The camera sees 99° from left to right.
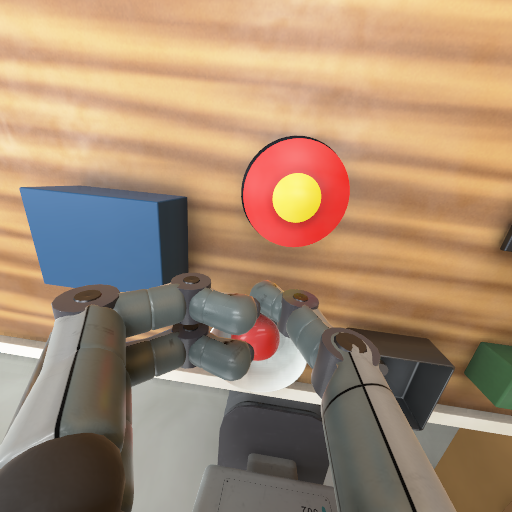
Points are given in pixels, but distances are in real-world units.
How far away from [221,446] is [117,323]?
785mm

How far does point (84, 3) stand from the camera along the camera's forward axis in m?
0.24

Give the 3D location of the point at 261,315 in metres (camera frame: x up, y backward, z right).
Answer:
(-0.091, -0.330, 0.008)

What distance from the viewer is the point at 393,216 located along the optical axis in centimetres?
28.4

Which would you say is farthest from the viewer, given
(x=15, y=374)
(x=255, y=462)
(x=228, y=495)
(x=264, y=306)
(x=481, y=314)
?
(x=15, y=374)

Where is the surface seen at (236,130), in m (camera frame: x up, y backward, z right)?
(0.156, -0.269, -0.024)

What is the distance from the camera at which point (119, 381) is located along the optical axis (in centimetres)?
4.9

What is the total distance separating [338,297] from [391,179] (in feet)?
0.57

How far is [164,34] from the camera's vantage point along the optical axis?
24.5 cm

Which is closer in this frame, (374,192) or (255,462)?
(374,192)

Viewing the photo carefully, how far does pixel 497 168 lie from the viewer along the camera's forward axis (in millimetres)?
255

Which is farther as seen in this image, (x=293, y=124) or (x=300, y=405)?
(x=300, y=405)

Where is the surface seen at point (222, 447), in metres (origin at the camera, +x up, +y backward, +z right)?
(-0.561, -0.634, -0.098)

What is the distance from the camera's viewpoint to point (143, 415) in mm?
1436

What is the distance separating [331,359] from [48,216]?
1.060ft

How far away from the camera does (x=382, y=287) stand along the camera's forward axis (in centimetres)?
31.7

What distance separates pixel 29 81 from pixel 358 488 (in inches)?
18.47

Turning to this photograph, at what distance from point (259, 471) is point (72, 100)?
2.843 feet

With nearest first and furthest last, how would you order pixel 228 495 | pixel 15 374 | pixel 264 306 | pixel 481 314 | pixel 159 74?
1. pixel 264 306
2. pixel 159 74
3. pixel 481 314
4. pixel 228 495
5. pixel 15 374

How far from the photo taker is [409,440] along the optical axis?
0.160 ft

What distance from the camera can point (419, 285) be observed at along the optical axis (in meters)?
0.31

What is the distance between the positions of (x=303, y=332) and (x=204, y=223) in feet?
0.84

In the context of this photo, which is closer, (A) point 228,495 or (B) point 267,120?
(B) point 267,120
